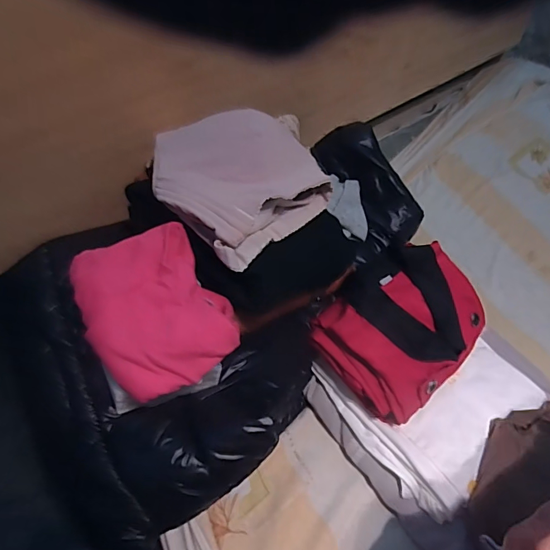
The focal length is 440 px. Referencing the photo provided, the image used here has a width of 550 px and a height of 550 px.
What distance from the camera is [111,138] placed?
48.0 centimetres

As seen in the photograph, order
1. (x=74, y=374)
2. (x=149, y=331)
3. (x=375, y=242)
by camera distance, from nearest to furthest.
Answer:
(x=149, y=331) < (x=74, y=374) < (x=375, y=242)

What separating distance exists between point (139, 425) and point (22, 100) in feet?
1.05

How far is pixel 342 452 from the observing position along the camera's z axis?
514 millimetres

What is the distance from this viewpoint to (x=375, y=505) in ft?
1.60

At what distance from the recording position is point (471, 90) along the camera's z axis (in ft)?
3.30

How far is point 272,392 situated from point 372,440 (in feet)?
0.52

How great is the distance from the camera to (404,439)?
1.593ft

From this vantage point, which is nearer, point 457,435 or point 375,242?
point 457,435

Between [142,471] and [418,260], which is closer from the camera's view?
[142,471]

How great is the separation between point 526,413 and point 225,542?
392mm

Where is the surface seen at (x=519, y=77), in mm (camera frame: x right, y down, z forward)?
(577, -468, 1031)

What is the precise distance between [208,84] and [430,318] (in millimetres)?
371

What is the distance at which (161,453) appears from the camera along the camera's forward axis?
13.65 inches

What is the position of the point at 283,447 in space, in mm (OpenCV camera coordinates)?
(10, 200, 507)

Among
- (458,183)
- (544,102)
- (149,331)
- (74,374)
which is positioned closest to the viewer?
(149,331)

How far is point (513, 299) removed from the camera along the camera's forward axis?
0.71 meters

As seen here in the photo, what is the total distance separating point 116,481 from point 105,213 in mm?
304

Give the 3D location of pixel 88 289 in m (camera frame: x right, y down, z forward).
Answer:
(-0.153, 0.012, 0.357)

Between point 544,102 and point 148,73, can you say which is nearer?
point 148,73

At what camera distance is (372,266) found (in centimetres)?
52.5

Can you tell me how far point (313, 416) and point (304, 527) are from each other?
0.12 m

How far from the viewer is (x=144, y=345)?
335 mm
